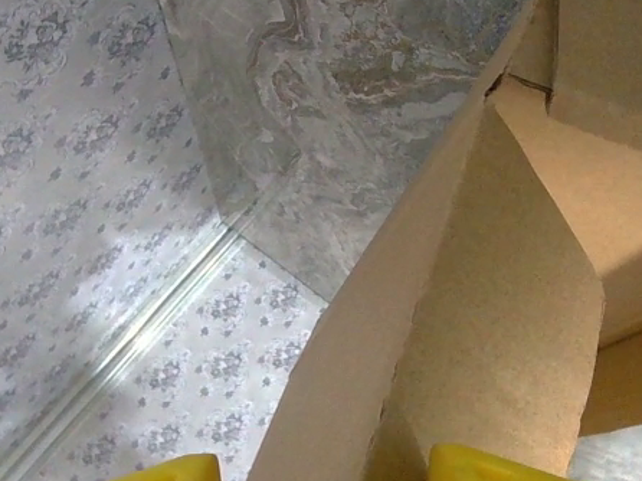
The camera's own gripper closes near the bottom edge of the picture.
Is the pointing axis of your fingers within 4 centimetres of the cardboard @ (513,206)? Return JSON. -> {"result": false}
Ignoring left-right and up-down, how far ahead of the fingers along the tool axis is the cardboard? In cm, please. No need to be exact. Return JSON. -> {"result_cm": 5}
